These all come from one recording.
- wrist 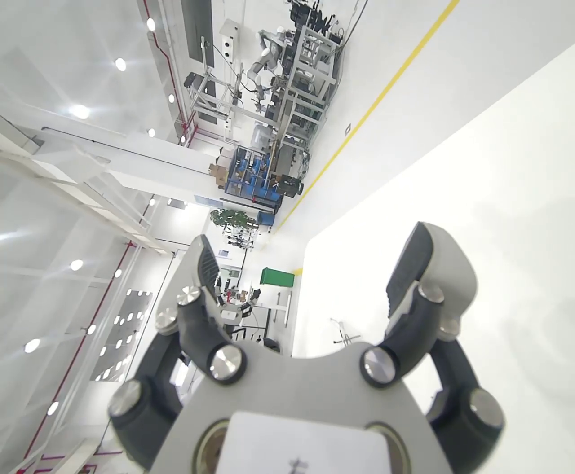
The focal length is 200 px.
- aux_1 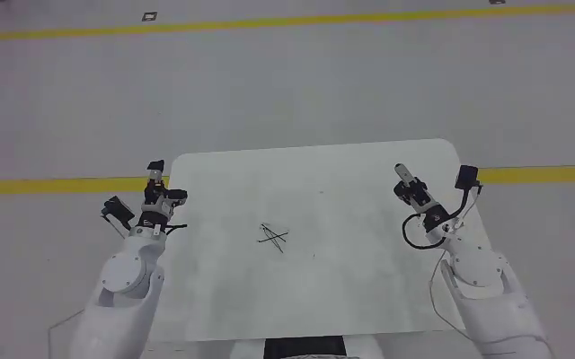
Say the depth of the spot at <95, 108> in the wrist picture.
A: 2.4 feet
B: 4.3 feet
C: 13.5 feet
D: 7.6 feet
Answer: C: 13.5 feet
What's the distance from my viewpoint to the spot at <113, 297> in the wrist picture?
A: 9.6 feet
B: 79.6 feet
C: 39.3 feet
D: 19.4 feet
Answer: D: 19.4 feet
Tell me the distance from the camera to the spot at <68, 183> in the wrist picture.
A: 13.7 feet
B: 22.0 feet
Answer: A: 13.7 feet
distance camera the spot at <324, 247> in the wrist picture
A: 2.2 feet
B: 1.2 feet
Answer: A: 2.2 feet
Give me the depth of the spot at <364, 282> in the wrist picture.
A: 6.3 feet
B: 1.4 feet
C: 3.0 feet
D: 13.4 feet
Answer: B: 1.4 feet
